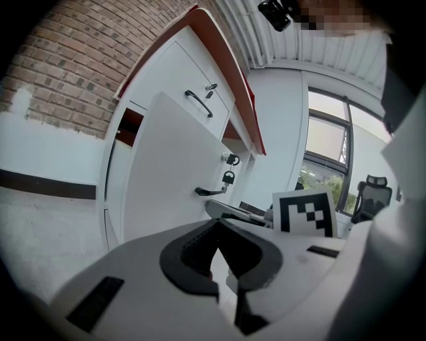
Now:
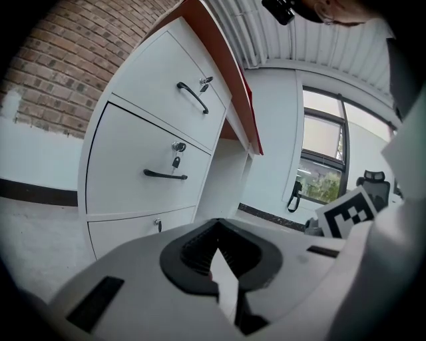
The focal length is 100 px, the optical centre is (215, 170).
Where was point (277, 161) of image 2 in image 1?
[280, 162]
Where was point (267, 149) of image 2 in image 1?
[270, 150]
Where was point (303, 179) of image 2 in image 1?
[306, 181]
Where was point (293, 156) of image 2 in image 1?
[296, 158]
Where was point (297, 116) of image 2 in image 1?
[302, 117]
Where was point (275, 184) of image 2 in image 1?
[277, 185]
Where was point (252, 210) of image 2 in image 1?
[253, 208]
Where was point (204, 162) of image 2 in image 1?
hidden
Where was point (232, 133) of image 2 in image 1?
[235, 134]
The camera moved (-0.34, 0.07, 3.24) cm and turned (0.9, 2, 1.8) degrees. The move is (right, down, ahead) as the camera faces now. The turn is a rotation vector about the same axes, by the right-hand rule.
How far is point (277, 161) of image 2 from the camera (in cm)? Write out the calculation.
In image 1: (280, 162)
Lens distortion: too large to triangulate
Estimated depth ~ 118.6 cm
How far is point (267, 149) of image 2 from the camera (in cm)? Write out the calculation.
In image 1: (270, 150)
Lens distortion: too large to triangulate
Estimated depth ~ 126.4 cm
